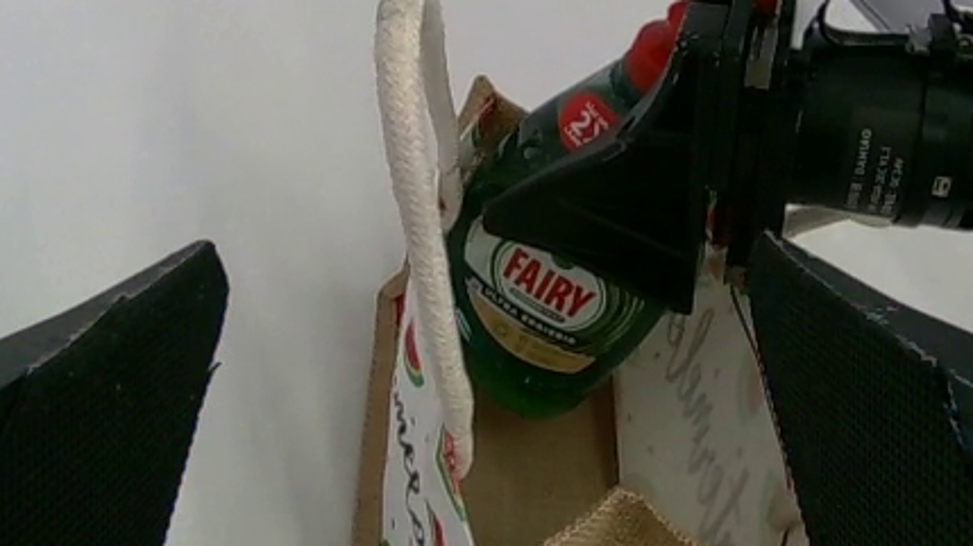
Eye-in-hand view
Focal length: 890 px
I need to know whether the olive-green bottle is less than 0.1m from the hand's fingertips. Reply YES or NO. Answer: NO
